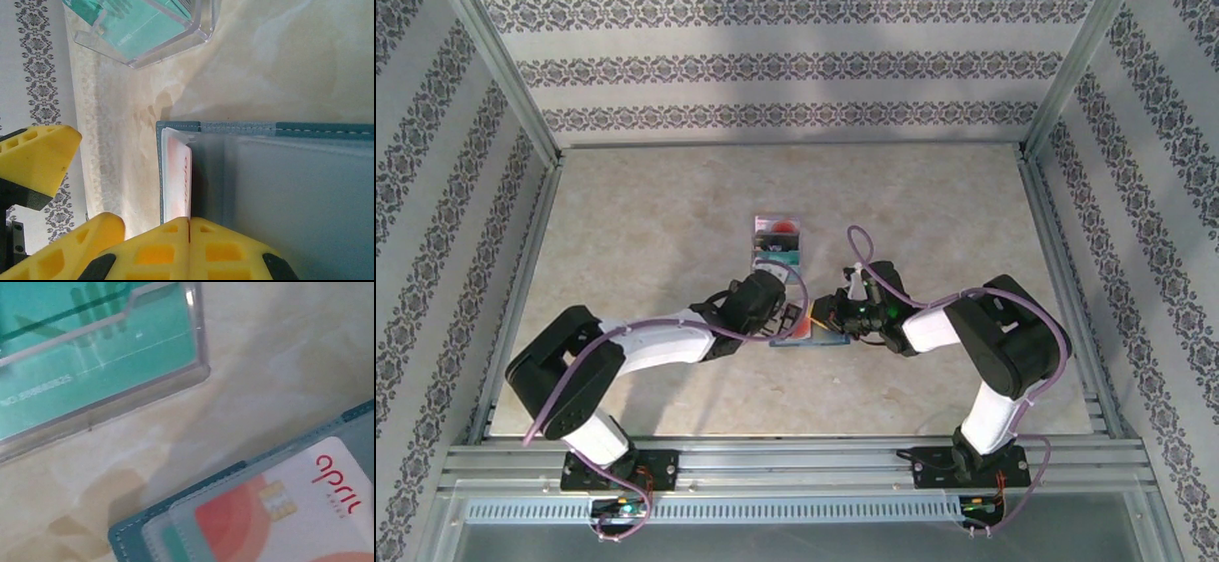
Question: The teal card at (71, 291) is how far from the red-and-white credit card at (289, 531)?
Answer: 10.9 centimetres

Question: Pixel (364, 460) is how far from pixel (227, 323)?
Answer: 7.8 centimetres

Question: Pixel (36, 296) is how far from pixel (141, 382)?
Answer: 5.0 centimetres

Question: Pixel (214, 301) is how far from pixel (57, 311)?
Answer: 7.8 centimetres

Question: Estimate how far from the lens the red-and-white credit card at (289, 531) is.
Answer: 13.6 centimetres

